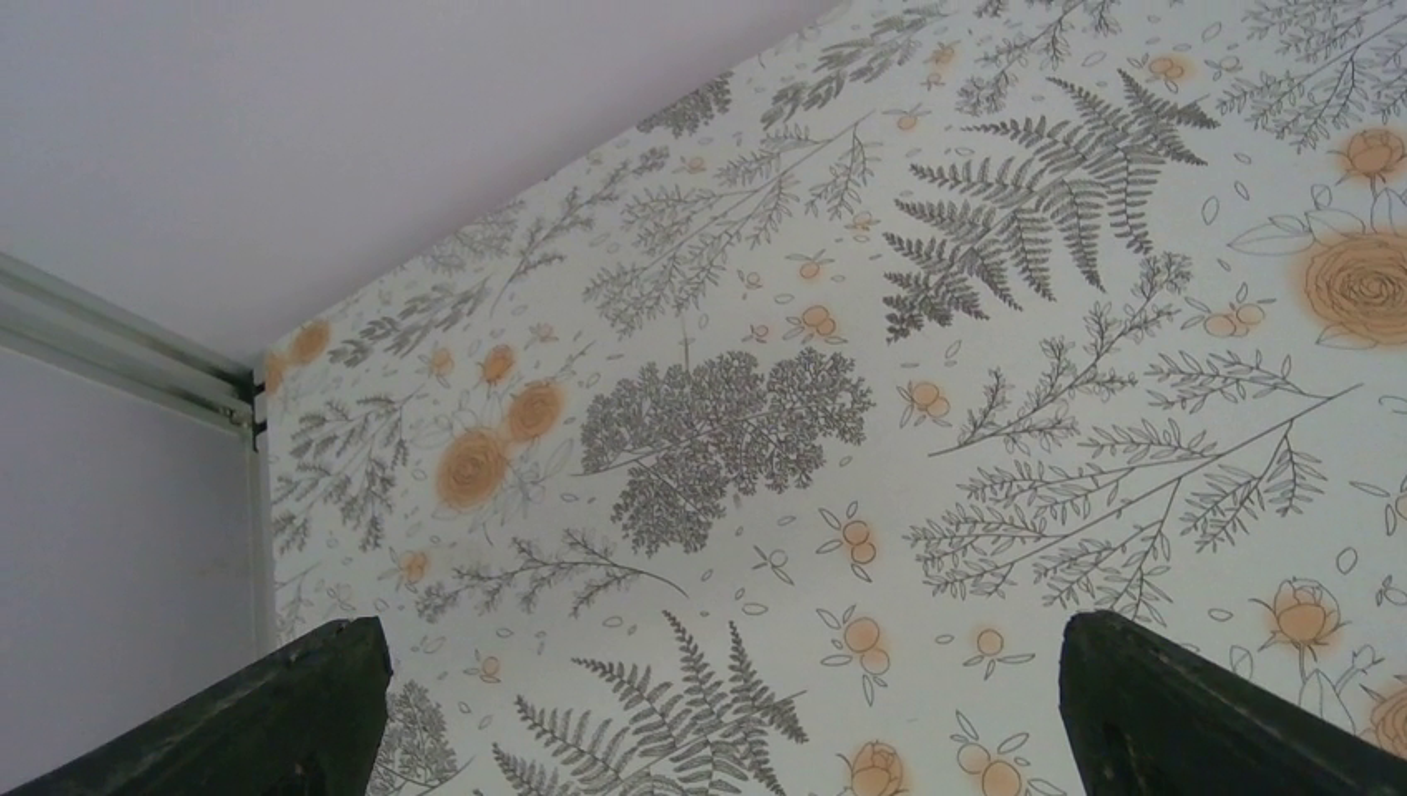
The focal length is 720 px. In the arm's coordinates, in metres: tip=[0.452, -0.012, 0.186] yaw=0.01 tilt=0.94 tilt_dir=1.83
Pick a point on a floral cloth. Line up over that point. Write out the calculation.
Floral cloth: pixel (906, 368)
Where the gripper would land: (889, 712)
Error right in the picture ≈ 0.022 m
Error up in the picture ≈ 0.126 m
Picture right, in the arm's axes = (cos(yaw), sin(yaw)) = (cos(0.01), sin(0.01)) = (1.000, 0.010)
Picture up, in the arm's axes = (-sin(yaw), cos(yaw)) = (-0.010, 1.000)
Move = error right × picture right + error up × picture up = 0.022 × (1.000, 0.010) + 0.126 × (-0.010, 1.000) = (0.021, 0.126) m
Target = tip + move = (0.452, -0.012) + (0.021, 0.126) = (0.473, 0.114) m
Length of the move = √(0.021² + 0.126²) = 0.128 m
Lined up already (within 0.02 m)? 0.128 ≥ 0.02, so no
